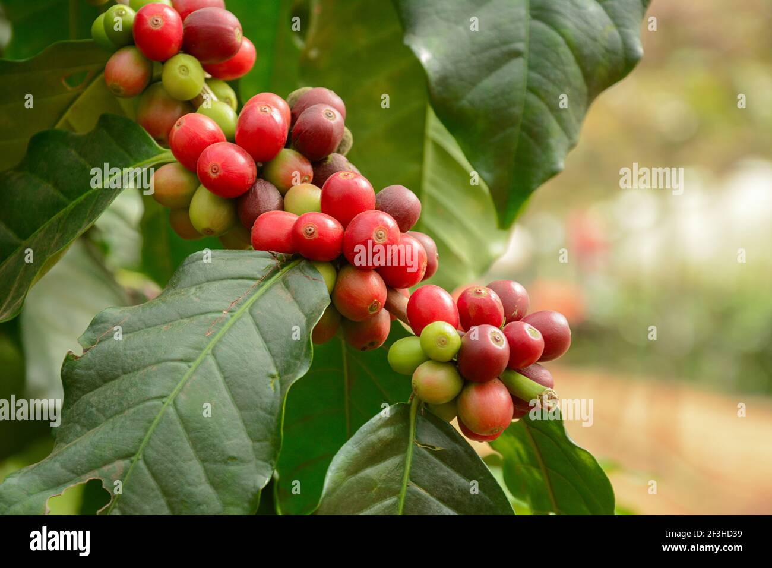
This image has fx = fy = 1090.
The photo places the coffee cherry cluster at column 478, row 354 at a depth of 25.3 cm.
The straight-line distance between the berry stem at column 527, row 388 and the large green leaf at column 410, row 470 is 3.5 cm.
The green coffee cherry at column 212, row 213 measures 1.3 cm across.
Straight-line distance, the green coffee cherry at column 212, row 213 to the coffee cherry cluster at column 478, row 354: 7.8 cm.
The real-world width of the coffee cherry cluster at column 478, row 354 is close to 4.4 cm.
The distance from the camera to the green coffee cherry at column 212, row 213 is 27.8 cm.
